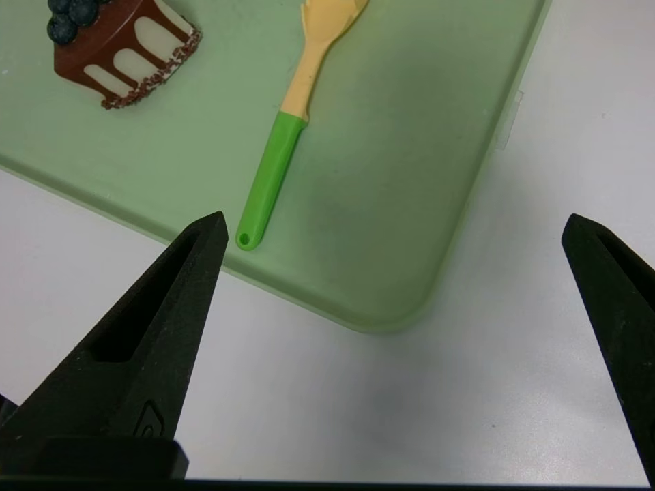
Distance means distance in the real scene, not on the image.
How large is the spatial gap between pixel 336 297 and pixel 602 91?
0.165 metres

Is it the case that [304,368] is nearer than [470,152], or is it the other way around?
[470,152]

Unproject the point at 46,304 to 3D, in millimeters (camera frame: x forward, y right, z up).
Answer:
(300, -183, -39)

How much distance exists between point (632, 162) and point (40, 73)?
14.39 inches

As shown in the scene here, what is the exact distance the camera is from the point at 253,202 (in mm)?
243

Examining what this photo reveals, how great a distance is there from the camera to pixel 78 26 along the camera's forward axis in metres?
0.243

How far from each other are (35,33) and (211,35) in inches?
5.51

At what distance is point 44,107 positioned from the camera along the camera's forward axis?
310mm

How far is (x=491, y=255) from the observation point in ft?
0.700

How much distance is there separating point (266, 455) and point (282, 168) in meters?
0.158

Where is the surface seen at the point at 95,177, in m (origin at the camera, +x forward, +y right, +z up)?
(0.293, -0.148, 0.044)

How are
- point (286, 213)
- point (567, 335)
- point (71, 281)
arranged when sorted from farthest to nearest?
point (71, 281), point (286, 213), point (567, 335)

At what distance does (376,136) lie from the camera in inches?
9.24

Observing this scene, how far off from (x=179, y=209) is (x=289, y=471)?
0.162 meters

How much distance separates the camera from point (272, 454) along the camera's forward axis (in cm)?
24.3

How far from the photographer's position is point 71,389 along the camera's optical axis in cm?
6.9

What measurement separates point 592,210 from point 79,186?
30.2cm

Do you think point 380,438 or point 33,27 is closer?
point 380,438

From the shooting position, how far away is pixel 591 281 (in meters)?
0.096

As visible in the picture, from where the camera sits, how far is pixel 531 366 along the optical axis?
20.4cm

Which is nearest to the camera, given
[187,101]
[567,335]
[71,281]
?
[567,335]

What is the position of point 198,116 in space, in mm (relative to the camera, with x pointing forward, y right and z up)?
(271, -77, 78)
